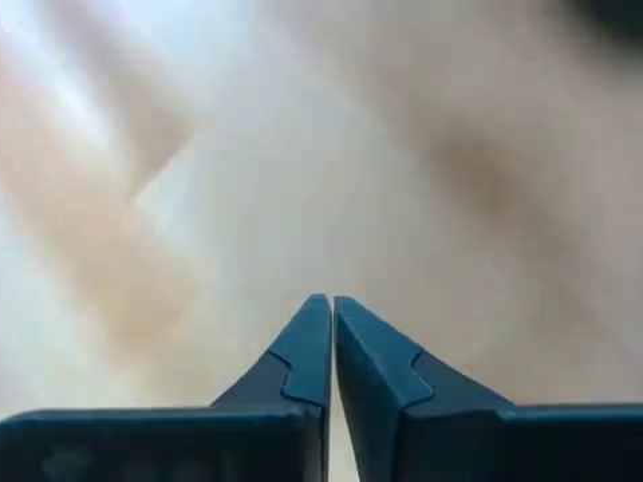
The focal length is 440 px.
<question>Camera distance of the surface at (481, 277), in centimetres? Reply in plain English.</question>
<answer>Along the camera's viewing axis, the surface at (481, 277) is 14.4cm out.</answer>
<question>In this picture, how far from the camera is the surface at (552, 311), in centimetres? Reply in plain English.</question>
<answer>The distance between the lens and the surface at (552, 311) is 13.9cm.</answer>
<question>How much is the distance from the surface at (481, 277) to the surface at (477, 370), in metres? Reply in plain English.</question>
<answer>distance from the surface at (481, 277) to the surface at (477, 370) is roughly 0.029m</answer>
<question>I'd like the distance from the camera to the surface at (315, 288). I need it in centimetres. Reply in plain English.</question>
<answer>The surface at (315, 288) sits 15.3cm from the camera.</answer>
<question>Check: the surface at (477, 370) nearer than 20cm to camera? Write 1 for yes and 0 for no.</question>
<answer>1</answer>
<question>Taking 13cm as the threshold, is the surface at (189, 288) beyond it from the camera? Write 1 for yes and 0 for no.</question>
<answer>1</answer>
